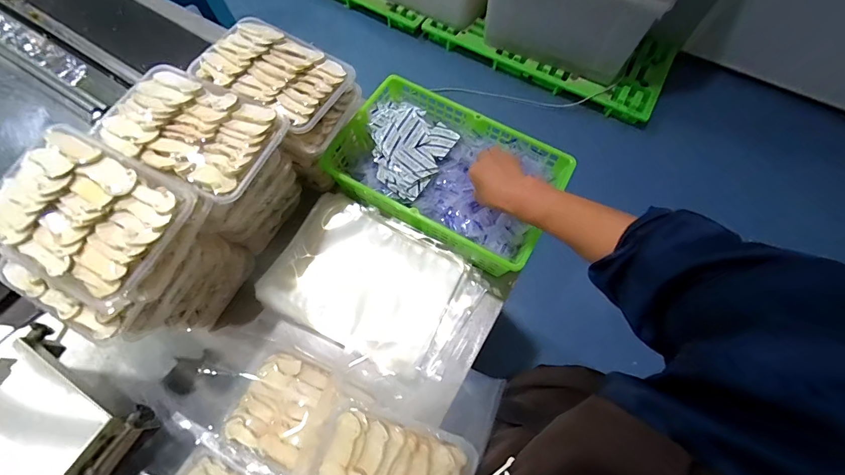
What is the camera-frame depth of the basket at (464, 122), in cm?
58.6
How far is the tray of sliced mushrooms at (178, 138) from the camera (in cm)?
42.5
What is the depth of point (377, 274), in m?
0.544
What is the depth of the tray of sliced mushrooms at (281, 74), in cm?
49.4
